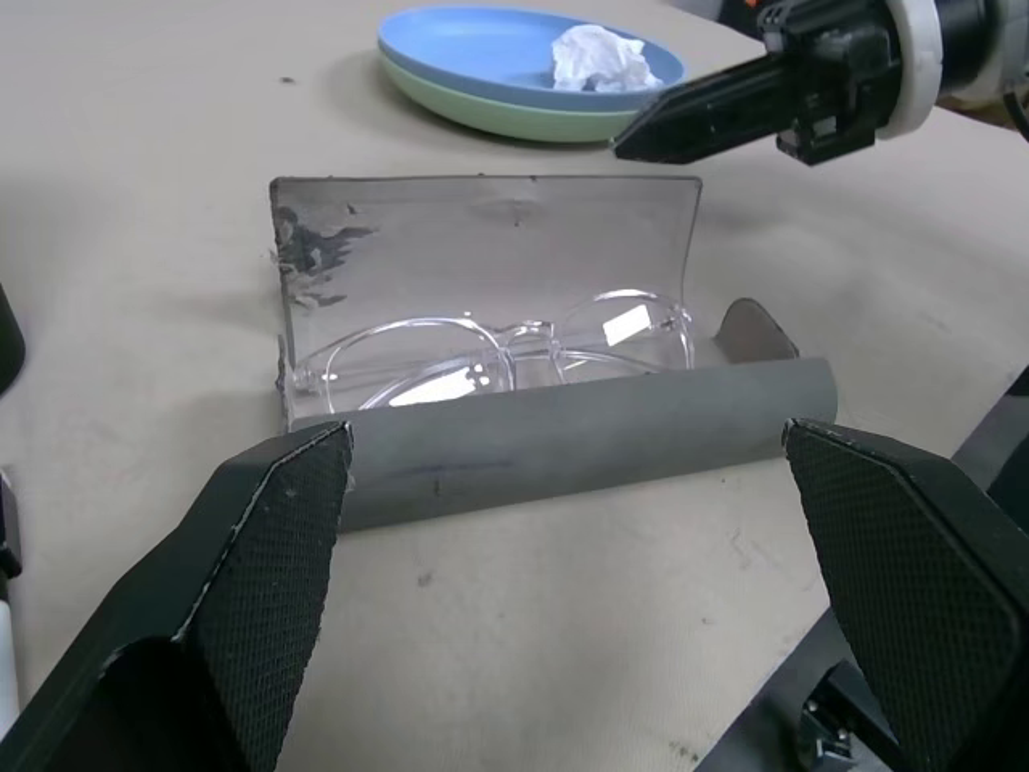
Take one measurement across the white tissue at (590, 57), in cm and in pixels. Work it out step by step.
Actual size ≈ 5.3 cm
Edge pixels: (553, 57), (643, 57)
Size in the image = 643 − 553 = 90 px
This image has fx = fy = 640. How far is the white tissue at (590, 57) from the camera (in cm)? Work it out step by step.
Depth = focal length × actual size ÷ size in the image = 640 × 5.3 ÷ 90 = 37.7 cm
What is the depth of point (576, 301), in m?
0.239
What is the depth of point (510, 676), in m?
0.137
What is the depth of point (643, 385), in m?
0.166
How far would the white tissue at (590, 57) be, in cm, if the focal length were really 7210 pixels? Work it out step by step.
Depth = focal length × actual size ÷ size in the image = 7210 × 5.3 ÷ 90 = 424.6 cm
